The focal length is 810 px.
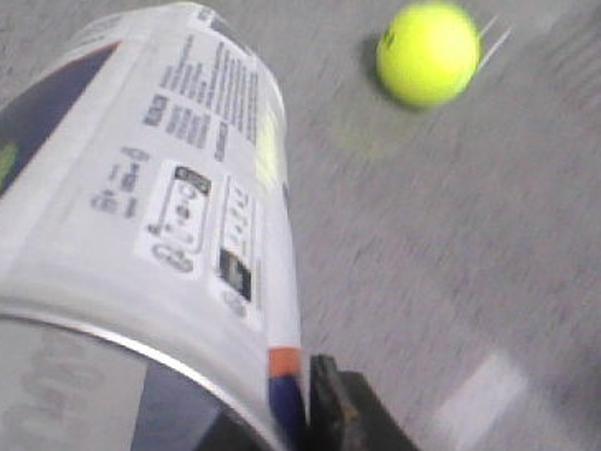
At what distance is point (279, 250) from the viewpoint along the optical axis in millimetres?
133

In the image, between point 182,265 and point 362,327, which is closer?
point 182,265

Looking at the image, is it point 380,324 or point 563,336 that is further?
point 563,336

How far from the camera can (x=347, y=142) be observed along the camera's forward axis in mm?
478

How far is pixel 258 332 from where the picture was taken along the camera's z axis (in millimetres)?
108

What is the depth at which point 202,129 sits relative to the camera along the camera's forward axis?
139 mm

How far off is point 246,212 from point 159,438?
52 mm

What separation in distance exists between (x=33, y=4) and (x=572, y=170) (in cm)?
38.1

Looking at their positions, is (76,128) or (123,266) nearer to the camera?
(123,266)

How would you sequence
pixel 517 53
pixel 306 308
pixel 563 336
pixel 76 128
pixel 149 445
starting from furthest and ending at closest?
pixel 517 53 > pixel 563 336 > pixel 306 308 > pixel 149 445 > pixel 76 128

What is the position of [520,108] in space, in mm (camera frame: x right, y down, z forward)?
(161, -85, 599)

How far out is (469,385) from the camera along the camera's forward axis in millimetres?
425

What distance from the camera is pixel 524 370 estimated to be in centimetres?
45.2

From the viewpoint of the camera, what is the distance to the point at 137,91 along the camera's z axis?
5.57 inches

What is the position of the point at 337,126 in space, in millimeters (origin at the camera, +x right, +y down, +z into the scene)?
(22, -58, 481)

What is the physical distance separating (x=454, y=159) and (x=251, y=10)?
6.21 inches

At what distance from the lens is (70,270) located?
0.306ft

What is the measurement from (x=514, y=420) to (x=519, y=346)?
49 millimetres

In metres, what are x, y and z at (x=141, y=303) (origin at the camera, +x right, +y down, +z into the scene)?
(-0.018, 0.009, 0.094)

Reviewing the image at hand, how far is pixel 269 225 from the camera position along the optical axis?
13.4cm

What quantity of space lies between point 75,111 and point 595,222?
0.499 metres

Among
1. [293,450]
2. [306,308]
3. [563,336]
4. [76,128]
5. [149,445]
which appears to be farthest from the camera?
[563,336]
